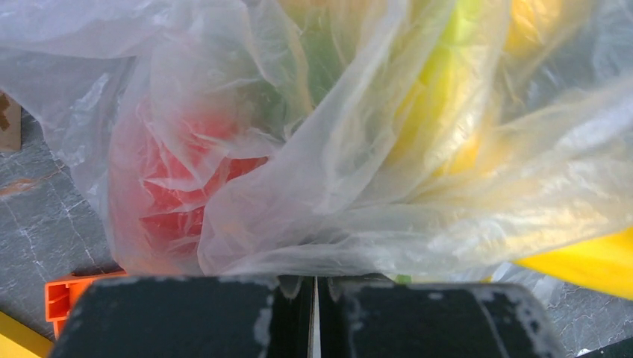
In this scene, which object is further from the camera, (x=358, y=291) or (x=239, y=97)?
(x=239, y=97)

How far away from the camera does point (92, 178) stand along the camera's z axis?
0.488 ft

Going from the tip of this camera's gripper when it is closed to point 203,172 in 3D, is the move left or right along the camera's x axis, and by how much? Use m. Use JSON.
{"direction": "left", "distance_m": 0.045}

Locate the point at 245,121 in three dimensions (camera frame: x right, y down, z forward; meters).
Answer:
(-0.032, -0.024, 0.135)

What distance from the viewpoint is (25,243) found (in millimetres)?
144

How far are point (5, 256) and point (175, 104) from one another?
4.03 inches

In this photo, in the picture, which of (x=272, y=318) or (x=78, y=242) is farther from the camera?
(x=78, y=242)

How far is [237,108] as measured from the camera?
5.31 inches

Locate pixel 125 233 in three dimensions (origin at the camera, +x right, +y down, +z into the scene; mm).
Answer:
(-90, 24, 147)

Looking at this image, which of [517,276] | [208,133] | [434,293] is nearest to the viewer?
[434,293]

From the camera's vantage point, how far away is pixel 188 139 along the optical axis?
0.131 metres

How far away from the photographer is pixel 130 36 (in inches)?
5.43

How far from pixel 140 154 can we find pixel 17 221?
6.6cm

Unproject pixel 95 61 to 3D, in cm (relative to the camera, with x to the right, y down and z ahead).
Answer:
(-9.9, -5.2, 14.0)

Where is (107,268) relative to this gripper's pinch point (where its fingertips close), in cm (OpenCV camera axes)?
(-9.9, 2.3, 0.2)

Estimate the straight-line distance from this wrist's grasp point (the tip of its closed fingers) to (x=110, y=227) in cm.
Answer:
9.7

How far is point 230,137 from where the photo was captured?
131 millimetres

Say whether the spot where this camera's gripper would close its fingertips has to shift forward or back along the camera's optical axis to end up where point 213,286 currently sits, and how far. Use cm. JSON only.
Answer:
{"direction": "back", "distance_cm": 11.6}

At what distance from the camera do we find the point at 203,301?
0.032 metres

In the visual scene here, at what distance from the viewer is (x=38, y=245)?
14.5 cm

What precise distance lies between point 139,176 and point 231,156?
0.045 metres

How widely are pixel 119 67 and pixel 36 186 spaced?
2.65 inches

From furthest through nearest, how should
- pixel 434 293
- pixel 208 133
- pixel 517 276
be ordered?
pixel 517 276 > pixel 208 133 > pixel 434 293

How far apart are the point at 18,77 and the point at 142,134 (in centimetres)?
6.0

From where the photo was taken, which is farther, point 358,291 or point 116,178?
point 116,178

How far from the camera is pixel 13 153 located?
14.5 centimetres

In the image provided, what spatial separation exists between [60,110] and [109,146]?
27mm
